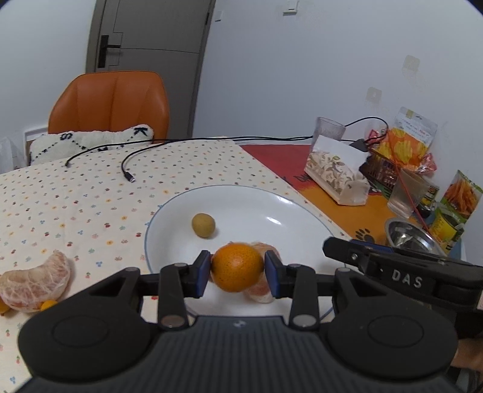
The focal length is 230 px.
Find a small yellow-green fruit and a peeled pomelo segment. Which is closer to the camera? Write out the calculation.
Small yellow-green fruit: at (204, 225), depth ≈ 24.3 cm
Peeled pomelo segment: at (261, 292), depth ≈ 18.9 cm
Depths: 18.9 < 24.3
Answer: peeled pomelo segment
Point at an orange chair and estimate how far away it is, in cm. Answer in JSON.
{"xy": [112, 103], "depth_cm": 67.5}
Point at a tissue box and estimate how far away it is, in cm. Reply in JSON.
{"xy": [338, 175], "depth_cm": 40.0}
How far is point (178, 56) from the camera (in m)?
1.361
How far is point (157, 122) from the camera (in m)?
0.677
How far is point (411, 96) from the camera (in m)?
0.515
